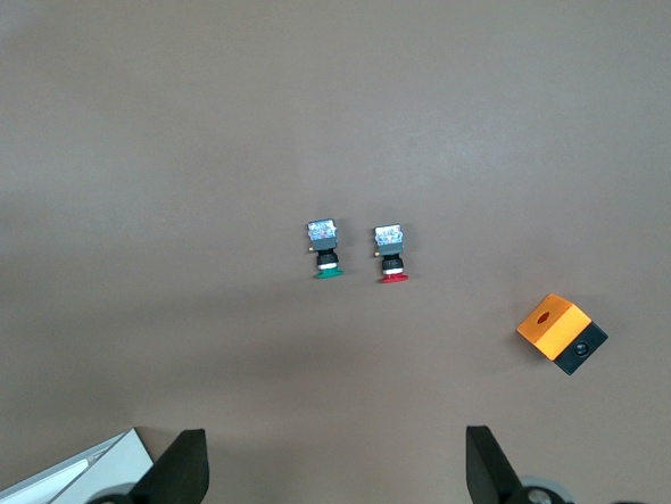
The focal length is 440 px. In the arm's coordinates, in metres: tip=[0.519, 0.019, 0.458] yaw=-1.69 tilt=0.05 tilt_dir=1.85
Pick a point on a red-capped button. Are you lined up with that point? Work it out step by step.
Red-capped button: at (392, 252)
Where the gripper would land: (369, 272)
Offset right in the picture ≈ 0.032 m
Offset up in the picture ≈ 0.032 m
Picture right, in the arm's axes = (cos(yaw), sin(yaw)) = (cos(-1.69), sin(-1.69)) = (-0.119, -0.993)
Picture up, in the arm's axes = (-sin(yaw), cos(yaw)) = (0.993, -0.119)
Move = offset right × picture right + offset up × picture up = 0.032 × (-0.119, -0.993) + 0.032 × (0.993, -0.119) = (0.028, -0.036) m
Goal = tip + move = (0.519, 0.019) + (0.028, -0.036) = (0.547, -0.017) m
Distance to move = √(0.028² + (-0.036)²) = 0.046 m
Lined up (within 0.02 m)? 0.046 ≥ 0.02, so no
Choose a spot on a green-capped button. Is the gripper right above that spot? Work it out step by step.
Green-capped button: at (325, 249)
Where the gripper would land: (369, 272)
Offset right in the picture ≈ -0.059 m
Offset up in the picture ≈ 0.035 m
Picture right, in the arm's axes = (cos(yaw), sin(yaw)) = (cos(-1.69), sin(-1.69)) = (-0.119, -0.993)
Picture up, in the arm's axes = (-sin(yaw), cos(yaw)) = (0.993, -0.119)
Move = offset right × picture right + offset up × picture up = -0.059 × (-0.119, -0.993) + 0.035 × (0.993, -0.119) = (0.042, 0.054) m
Goal = tip + move = (0.519, 0.019) + (0.042, 0.054) = (0.561, 0.073) m
Distance to move = √(0.042² + 0.054²) = 0.068 m
Lined up (within 0.02 m)? 0.068 ≥ 0.02, so no
